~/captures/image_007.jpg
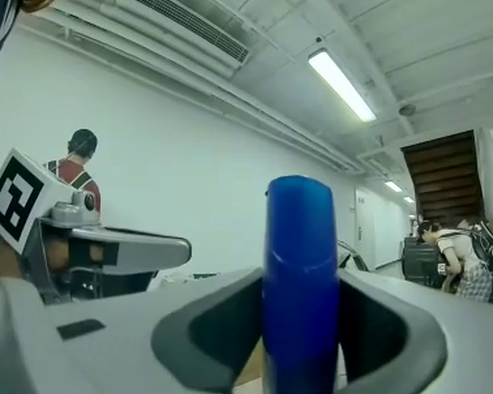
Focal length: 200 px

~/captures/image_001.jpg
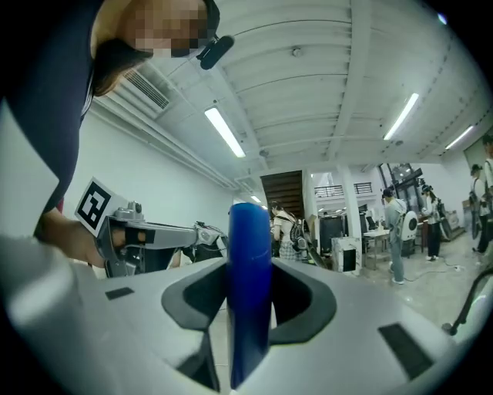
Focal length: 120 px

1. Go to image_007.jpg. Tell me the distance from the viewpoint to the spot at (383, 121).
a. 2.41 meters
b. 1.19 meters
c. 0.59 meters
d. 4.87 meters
a. 2.41 meters
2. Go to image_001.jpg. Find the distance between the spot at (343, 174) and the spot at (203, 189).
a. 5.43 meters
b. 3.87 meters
b. 3.87 meters
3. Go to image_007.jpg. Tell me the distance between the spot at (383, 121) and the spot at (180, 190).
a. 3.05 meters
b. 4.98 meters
a. 3.05 meters
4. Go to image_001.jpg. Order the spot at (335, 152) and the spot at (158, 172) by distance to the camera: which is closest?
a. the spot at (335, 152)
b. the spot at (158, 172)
b. the spot at (158, 172)
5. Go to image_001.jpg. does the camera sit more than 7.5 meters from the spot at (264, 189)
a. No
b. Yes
a. No
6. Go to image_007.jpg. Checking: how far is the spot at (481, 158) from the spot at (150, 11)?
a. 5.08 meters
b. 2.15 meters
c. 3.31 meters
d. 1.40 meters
a. 5.08 meters
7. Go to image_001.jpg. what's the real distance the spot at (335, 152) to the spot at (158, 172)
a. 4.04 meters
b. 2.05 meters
a. 4.04 meters
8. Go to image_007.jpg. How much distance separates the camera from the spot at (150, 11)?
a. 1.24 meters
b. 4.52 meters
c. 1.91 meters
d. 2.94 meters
a. 1.24 meters
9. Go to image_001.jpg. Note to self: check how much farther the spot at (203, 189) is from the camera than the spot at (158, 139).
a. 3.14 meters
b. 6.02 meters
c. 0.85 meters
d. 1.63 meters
d. 1.63 meters
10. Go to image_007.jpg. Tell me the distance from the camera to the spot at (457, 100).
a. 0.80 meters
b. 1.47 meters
b. 1.47 meters
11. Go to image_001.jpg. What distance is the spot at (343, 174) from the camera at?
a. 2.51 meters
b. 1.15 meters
a. 2.51 meters
